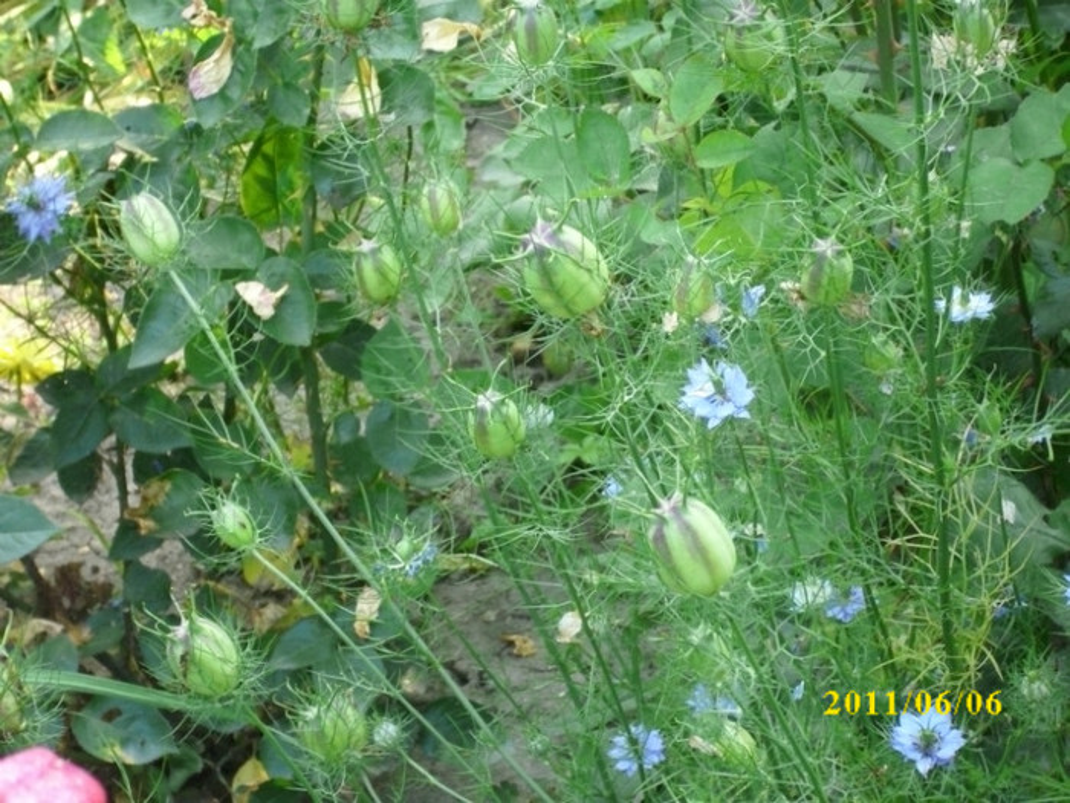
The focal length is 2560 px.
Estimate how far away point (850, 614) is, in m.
0.944
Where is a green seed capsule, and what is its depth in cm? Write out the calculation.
Position in the image: (691, 546)
Opposite edges: (670, 499), (713, 594)
Size in pixels = √((713 - 670)² + (594 - 499)²) = 104 px
True size ≈ 3.0 cm
Distance = focal length · true size / size in pixels = 2560 · 3.0 / 104 = 73.8 cm
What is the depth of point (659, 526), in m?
0.747
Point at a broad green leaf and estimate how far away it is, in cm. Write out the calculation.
Position in the image: (123, 731)
Opposite edges: (72, 721), (176, 744)
Size in pixels = √((176 - 72)² + (744 - 721)²) = 107 px
True size ≈ 4.5 cm
Distance = focal length · true size / size in pixels = 2560 · 4.5 / 107 = 107.7 cm
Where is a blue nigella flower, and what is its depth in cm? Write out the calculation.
Position in the image: (927, 739)
Opposite edges: (891, 733), (962, 745)
Size in pixels = √((962 - 891)² + (745 - 733)²) = 72 px
True size ≈ 2.5 cm
Distance = focal length · true size / size in pixels = 2560 · 2.5 / 72 = 88.9 cm
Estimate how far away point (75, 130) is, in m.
1.117
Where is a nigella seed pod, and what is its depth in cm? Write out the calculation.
Position in the image: (564, 271)
Opposite edges: (535, 224), (590, 309)
Size in pixels = √((590 - 535)² + (309 - 224)²) = 101 px
True size ≈ 3.1 cm
Distance = focal length · true size / size in pixels = 2560 · 3.1 / 101 = 78.6 cm
